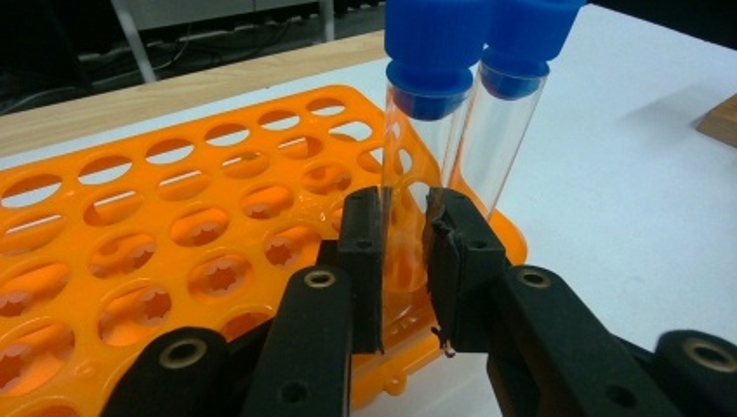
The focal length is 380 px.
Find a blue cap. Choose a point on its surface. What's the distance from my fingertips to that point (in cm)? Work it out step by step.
Where the fingertips would meet: at (400, 234), depth ≈ 11.4 cm
Blue cap: at (437, 28), depth ≈ 5.4 cm
Forward = object depth − fingertip depth = 5.4 − 11.4 = -6.0 cm
Right of the fingertips ≈ 0.0 cm
Down from the fingertips ≈ -3.3 cm
Total distance = √(forward² + right² + down²) = √((-6.0)² + 0.0² + (-3.3)²) = 6.8 cm
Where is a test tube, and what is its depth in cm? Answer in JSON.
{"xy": [531, 23], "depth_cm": 6.0}
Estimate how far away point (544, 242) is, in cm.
18.1
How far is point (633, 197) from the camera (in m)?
0.206
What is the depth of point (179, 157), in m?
0.157
